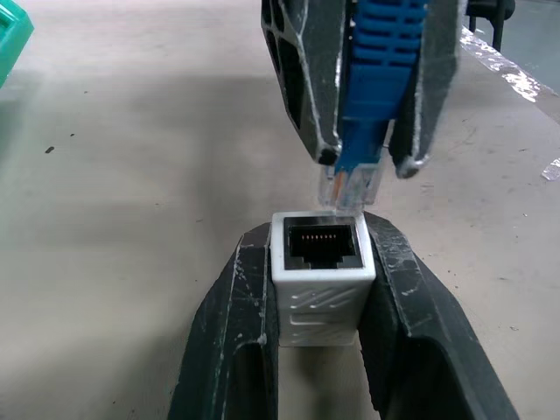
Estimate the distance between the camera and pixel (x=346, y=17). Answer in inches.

It's about 2.4 in away.

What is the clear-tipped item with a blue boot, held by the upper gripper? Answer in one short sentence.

It is a network cable plug.

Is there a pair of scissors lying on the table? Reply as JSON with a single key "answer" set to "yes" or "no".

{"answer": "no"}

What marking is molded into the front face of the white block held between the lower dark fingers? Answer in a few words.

Raised diagonal lines

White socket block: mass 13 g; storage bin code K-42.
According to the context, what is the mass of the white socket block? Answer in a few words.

13 g

